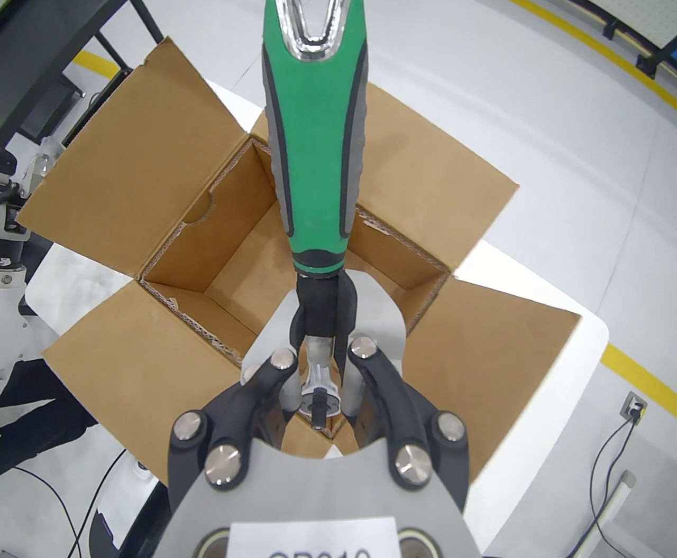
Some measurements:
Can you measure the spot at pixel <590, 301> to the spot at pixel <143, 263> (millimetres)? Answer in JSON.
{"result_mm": 1551}

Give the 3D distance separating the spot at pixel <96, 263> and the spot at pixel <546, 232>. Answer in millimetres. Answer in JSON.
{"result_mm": 1556}

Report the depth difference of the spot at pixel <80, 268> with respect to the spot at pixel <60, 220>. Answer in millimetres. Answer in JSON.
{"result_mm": 249}

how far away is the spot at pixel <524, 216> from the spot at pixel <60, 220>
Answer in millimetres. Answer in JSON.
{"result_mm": 1453}

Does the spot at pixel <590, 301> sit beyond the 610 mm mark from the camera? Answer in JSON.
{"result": true}

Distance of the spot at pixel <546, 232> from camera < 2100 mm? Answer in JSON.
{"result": true}

